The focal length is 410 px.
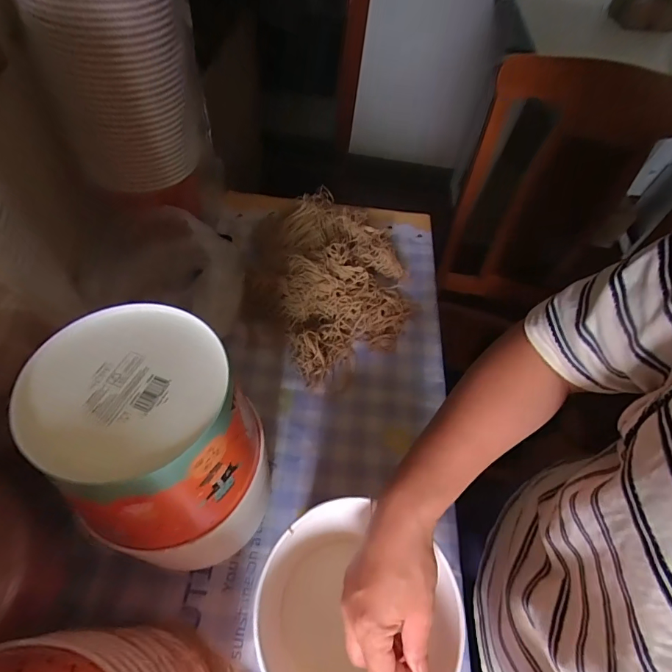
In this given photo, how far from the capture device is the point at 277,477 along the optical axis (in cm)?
50.7

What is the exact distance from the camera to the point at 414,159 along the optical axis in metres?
2.284

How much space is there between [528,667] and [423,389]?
326 mm

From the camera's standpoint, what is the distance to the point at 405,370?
615 mm

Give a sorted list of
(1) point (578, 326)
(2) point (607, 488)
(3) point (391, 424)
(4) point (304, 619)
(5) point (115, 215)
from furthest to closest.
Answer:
(5) point (115, 215) → (3) point (391, 424) → (4) point (304, 619) → (1) point (578, 326) → (2) point (607, 488)

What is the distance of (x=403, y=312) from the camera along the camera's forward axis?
656mm

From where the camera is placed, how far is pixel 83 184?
58.7 cm

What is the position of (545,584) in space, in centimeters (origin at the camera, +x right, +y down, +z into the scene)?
(16.8, 19.9, 33.3)

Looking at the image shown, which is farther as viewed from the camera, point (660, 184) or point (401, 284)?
point (660, 184)

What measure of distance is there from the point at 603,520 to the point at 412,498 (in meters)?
0.123

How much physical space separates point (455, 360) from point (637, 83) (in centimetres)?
74.2

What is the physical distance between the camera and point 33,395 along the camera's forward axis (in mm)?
261

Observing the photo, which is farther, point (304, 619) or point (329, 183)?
point (329, 183)

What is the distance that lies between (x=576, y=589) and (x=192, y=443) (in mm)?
283

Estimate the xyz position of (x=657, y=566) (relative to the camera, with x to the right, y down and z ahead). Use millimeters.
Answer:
(166, 119, 214)

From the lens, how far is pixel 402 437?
21.85 inches

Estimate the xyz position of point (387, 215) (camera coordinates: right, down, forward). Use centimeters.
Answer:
(10.1, -23.8, 82.2)

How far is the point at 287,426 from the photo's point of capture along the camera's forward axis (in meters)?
0.541

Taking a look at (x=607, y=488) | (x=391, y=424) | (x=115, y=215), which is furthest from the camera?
(x=115, y=215)

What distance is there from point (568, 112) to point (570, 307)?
703mm

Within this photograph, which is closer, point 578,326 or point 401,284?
point 578,326

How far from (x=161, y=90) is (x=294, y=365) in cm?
37.4

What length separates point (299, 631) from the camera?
413 mm
